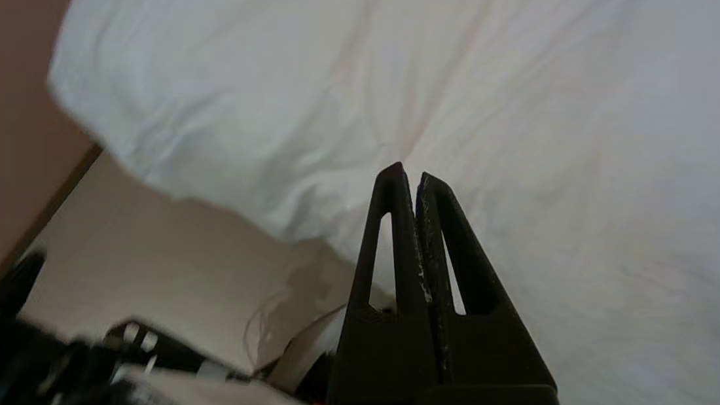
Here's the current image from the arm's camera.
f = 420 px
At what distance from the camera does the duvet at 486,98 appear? 40.1 centimetres
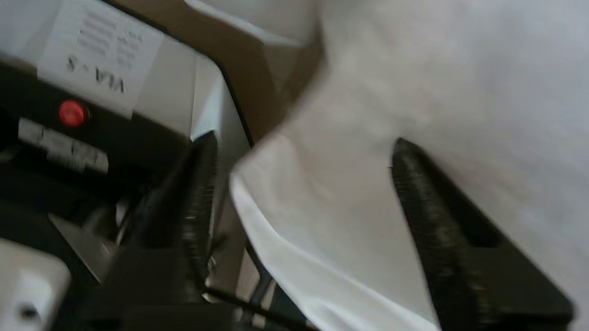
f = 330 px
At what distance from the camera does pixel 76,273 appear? 19.8 centimetres
